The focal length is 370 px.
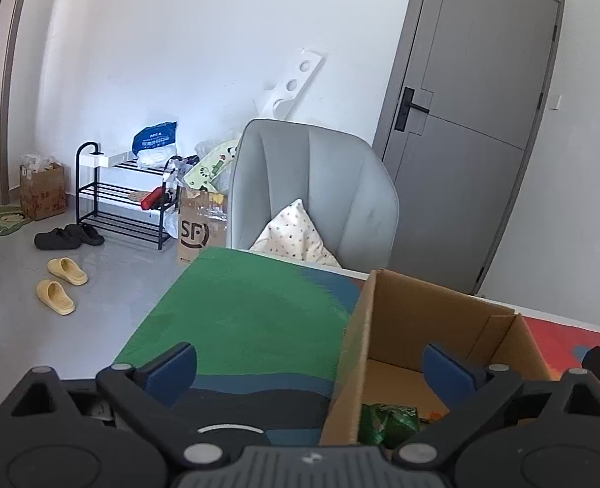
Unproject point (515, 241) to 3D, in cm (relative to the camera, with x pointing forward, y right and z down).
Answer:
(170.4, 113.7, -2.4)

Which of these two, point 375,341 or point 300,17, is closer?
point 375,341

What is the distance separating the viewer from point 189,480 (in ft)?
0.162

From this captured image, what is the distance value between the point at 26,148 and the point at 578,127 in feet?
10.598

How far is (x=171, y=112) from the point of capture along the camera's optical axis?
183.8 cm

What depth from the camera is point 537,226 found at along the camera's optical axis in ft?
4.968

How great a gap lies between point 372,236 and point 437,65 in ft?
3.957

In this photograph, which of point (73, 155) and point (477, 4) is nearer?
point (477, 4)

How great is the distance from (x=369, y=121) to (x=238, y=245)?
1260 mm

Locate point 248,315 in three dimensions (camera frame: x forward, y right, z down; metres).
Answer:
(0.390, -0.057, 0.077)

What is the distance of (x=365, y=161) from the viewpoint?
93.9 cm

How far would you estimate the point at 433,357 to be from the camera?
123 mm

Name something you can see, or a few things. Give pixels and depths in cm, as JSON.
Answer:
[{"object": "cardboard box", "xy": [439, 317], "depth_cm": 31.7}]

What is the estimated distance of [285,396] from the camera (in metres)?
0.293

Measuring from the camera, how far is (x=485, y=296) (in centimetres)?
190.3

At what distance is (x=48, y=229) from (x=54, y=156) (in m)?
0.548

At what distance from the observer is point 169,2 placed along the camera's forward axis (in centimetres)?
159.9

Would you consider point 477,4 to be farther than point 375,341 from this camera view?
Yes
